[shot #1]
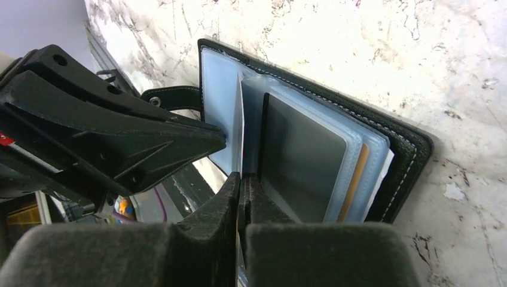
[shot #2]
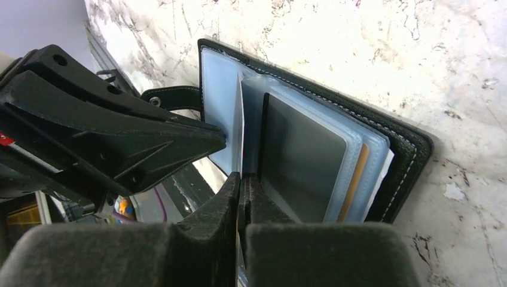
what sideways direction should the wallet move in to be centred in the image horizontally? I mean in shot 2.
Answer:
left
